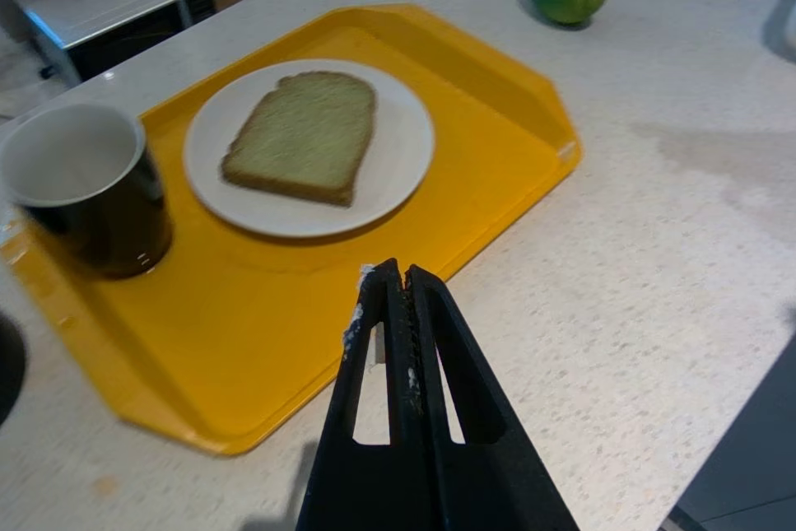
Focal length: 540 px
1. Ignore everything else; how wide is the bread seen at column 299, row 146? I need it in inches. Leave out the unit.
4.0
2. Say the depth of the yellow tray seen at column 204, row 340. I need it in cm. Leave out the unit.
36.8
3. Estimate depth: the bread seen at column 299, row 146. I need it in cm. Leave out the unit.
42.3
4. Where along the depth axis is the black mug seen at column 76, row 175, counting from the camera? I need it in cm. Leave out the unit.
37.8
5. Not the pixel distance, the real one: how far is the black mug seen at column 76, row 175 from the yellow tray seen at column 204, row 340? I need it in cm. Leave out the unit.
14.9
